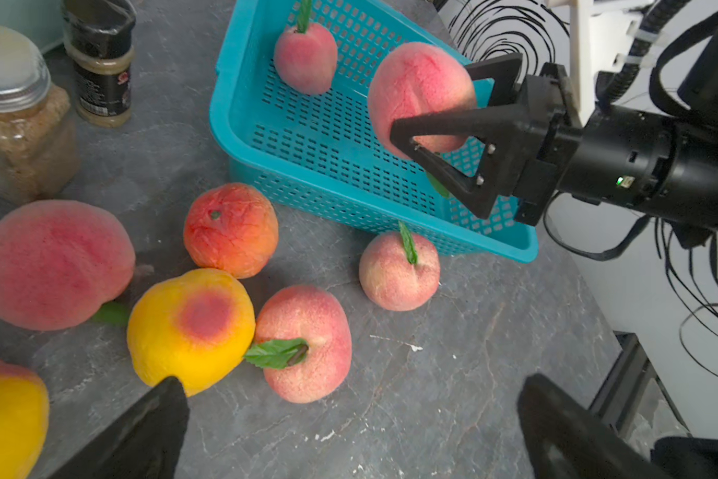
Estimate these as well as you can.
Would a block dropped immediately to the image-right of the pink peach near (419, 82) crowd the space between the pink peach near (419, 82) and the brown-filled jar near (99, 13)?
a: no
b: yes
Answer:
a: no
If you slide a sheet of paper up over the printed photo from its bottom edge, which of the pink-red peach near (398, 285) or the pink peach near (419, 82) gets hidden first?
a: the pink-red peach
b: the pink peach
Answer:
a: the pink-red peach
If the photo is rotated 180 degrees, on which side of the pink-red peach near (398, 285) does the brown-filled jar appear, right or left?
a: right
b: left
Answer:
a: right
